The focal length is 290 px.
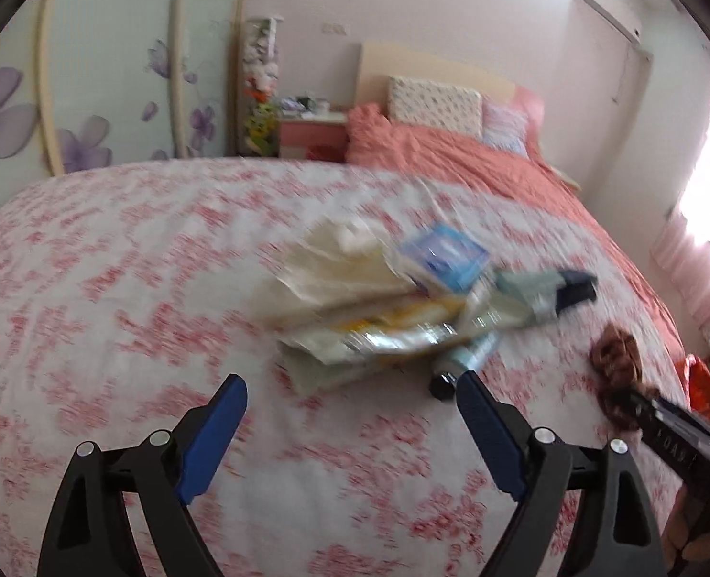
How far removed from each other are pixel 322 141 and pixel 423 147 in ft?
2.208

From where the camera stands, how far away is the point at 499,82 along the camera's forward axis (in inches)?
64.57

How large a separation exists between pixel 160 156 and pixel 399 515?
154.6 centimetres

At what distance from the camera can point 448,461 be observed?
5.07 inches

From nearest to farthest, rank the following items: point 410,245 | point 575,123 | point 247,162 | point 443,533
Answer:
point 443,533, point 410,245, point 247,162, point 575,123

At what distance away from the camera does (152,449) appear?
5.7 cm

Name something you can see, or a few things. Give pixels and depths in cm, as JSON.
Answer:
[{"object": "floral sheet", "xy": [114, 282], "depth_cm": 17.6}]

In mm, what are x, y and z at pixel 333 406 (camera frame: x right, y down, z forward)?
(-11, 61, 145)

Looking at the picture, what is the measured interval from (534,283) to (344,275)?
0.500 feet

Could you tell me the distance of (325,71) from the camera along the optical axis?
1673mm

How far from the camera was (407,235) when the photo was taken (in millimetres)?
268

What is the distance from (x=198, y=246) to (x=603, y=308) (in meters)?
0.416

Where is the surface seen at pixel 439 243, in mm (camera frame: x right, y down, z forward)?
(67, -36, 229)

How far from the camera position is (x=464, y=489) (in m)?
0.118

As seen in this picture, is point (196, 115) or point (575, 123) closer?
point (196, 115)

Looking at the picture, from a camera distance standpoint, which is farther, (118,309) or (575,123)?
(575,123)

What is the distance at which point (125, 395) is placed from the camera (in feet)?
0.399

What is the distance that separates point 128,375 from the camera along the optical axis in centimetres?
13.1
